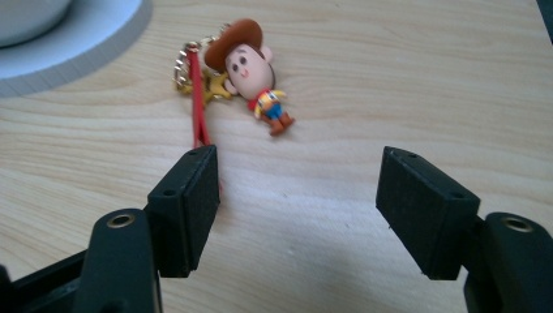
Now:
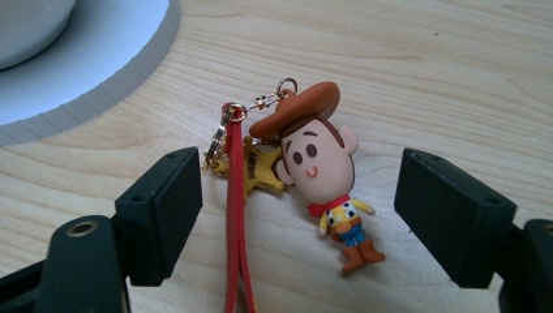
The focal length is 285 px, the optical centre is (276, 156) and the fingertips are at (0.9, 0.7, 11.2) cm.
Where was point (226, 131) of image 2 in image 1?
[187, 61]
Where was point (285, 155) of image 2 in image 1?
[228, 71]
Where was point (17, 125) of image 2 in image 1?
[35, 76]
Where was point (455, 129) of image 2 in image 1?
[348, 57]
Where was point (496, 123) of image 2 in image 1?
[374, 52]
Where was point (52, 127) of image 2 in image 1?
[61, 78]
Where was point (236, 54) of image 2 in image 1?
[196, 27]
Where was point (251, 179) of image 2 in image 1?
[208, 92]
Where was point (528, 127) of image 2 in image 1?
[395, 52]
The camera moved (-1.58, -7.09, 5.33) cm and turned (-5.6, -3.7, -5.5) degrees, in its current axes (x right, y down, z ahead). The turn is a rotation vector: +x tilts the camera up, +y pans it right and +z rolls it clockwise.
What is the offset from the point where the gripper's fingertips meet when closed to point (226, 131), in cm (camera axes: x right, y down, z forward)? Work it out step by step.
Match in image 1: (187, 61)
Lens distortion: small
With the camera's turn undone = (187, 61) rotated by (5.6, 3.7, 5.5) degrees = (215, 23)
Disparity in y = 23 - 131 = -108 px
Pixels from centre = 23 - 156 = -133 px
Depth = (focal length * move down - pixels from centre * move ahead) / disparity = (285 * (-7.09) - (-133) * 5.33) / (-108) = (-2020.65 - (-708.89)) / (-108) = -1311.76 / (-108) = 12.1 cm
Right of the camera = (x - centre x) * depth / focal length = (226 - 276) * 12.1 / 285 = -2.1 cm
Down from the camera = (y - centre y) * depth / focal length = (131 - 156) * 12.1 / 285 = -1.1 cm
From the fingertips = (right, down, depth) - fingertips = (-2.1, -1.1, 12.1) - (0.9, 0.7, 11.2) = (-3.0, -1.8, 0.9) cm
If I closed now, would that point be between the fingertips? maybe
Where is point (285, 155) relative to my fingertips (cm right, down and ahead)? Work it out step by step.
Match in image 1: (228, 71)
Lens distortion: small
With the camera's turn undone = (228, 71) rotated by (5.6, 3.7, 5.5) degrees = (255, 37)
Disparity in y = 37 - 155 = -118 px
Pixels from centre = 37 - 156 = -119 px
Depth = (focal length * move down - pixels from centre * move ahead) / disparity = (285 * (-7.09) - (-119) * 5.33) / (-118) = (-2020.65 - (-634.27)) / (-118) = -1386.38 / (-118) = 11.7 cm
Right of the camera = (x - centre x) * depth / focal length = (285 - 276) * 11.7 / 285 = 0.4 cm
Down from the camera = (y - centre y) * depth / focal length = (155 - 156) * 11.7 / 285 = 0.0 cm
From the fingertips = (right, down, depth) - fingertips = (0.4, 0.0, 11.7) - (0.9, 0.7, 11.2) = (-0.5, -0.7, 0.5) cm
If I closed now, would that point be between the fingertips? maybe
